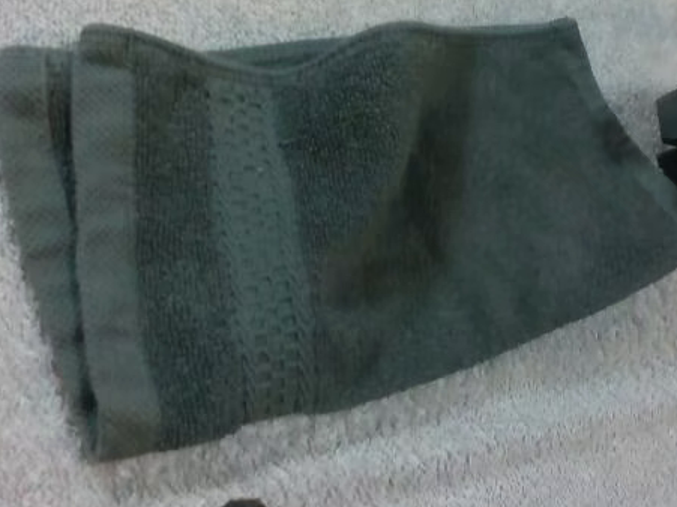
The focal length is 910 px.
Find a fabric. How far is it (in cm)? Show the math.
Position in the image: (308, 227)
Opposite edges: (318, 41), (400, 389)
Span in the image = √((400 − 318)² + (389 − 41)²) = 358 px
Real span ≈ 13.8 cm
Distance from the camera = focal length × real span ÷ span in the image = 910 × 13.8 ÷ 358 = 35.1 cm
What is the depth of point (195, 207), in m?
0.30
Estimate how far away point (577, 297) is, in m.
0.39
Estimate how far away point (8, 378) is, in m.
0.26
